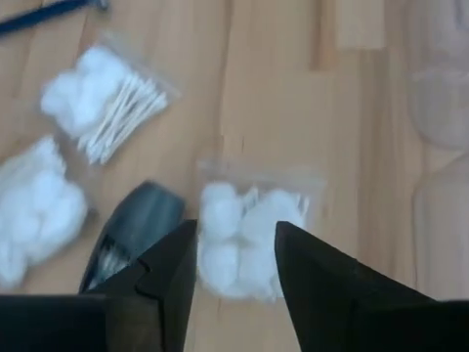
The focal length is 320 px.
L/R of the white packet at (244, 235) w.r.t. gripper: right
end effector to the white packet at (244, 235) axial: 0.09 meters
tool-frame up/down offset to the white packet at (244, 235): down by 0.06 meters
